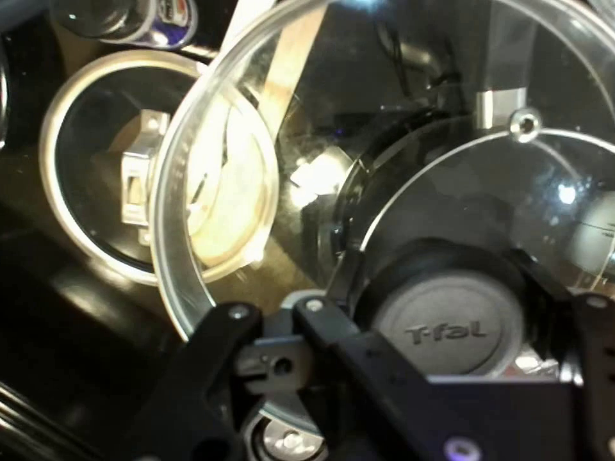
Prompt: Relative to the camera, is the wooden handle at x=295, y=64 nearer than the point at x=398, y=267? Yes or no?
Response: No.

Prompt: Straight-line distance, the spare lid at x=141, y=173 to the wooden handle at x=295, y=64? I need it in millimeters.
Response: 127 mm.

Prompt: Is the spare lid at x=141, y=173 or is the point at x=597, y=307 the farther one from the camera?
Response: The spare lid at x=141, y=173.

